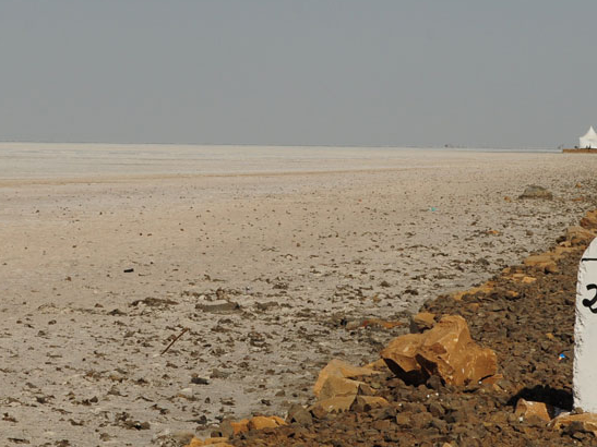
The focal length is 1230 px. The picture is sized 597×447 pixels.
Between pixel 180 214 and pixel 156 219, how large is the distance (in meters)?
1.78

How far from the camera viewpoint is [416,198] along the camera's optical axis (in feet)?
112

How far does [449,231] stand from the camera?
76.6 feet

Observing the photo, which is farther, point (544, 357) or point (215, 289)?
point (215, 289)

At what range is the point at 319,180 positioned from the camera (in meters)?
48.5

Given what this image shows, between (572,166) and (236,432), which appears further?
(572,166)

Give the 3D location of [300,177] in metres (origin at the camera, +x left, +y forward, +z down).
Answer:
(-0.10, 53.33, -2.00)

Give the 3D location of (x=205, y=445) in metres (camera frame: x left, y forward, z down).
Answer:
(0.51, 6.77, 1.23)

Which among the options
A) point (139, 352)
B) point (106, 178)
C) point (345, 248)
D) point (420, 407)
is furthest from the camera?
point (106, 178)

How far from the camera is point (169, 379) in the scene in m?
9.72

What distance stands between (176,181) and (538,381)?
132 feet

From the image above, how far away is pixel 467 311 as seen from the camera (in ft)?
38.5

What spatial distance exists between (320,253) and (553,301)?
755cm

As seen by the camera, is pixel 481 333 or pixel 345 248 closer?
pixel 481 333

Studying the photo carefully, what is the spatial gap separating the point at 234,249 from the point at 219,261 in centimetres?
180

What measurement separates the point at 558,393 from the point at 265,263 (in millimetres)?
10564

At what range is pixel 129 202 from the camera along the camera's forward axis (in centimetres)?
3351

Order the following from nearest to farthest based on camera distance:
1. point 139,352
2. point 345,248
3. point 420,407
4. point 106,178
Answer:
point 420,407 < point 139,352 < point 345,248 < point 106,178

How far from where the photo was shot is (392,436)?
6.87 m

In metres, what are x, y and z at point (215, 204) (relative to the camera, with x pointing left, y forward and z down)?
(2.17, 32.22, -0.49)

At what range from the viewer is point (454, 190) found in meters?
38.9

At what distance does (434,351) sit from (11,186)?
3589cm

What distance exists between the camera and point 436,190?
128 ft
